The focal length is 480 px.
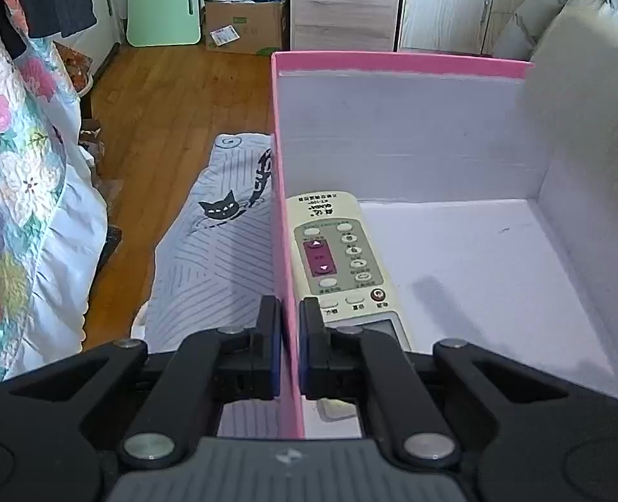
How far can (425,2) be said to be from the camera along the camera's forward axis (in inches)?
66.33

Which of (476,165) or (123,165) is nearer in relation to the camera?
(476,165)

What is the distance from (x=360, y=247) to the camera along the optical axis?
0.882ft

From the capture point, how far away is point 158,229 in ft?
4.197

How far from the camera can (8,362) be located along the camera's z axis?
72.4cm

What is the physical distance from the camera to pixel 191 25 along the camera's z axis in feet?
6.676

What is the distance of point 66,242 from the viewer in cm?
94.1

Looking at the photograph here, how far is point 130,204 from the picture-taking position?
1.337 m

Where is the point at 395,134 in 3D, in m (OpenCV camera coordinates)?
(0.052, -0.069, 0.276)

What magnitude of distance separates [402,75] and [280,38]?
187.4 centimetres

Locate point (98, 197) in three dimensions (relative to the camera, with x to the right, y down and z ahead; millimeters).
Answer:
(-487, -117, 1030)

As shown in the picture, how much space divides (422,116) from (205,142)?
138.5 cm

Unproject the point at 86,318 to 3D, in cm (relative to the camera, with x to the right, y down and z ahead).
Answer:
(-53.2, 17.3, 106.1)

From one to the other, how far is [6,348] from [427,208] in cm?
76.2

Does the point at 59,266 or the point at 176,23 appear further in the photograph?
the point at 176,23

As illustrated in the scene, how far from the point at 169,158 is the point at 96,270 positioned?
0.507 meters

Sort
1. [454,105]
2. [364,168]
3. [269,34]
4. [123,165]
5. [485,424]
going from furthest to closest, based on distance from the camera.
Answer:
[269,34], [123,165], [364,168], [454,105], [485,424]

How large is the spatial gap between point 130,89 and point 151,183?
0.654m

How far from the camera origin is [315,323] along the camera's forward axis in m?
0.109

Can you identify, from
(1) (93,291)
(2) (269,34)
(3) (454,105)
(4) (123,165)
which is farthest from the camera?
(2) (269,34)

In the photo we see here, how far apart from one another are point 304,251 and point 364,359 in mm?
176

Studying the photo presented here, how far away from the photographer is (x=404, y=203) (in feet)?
1.042

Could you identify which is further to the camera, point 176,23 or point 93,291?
point 176,23
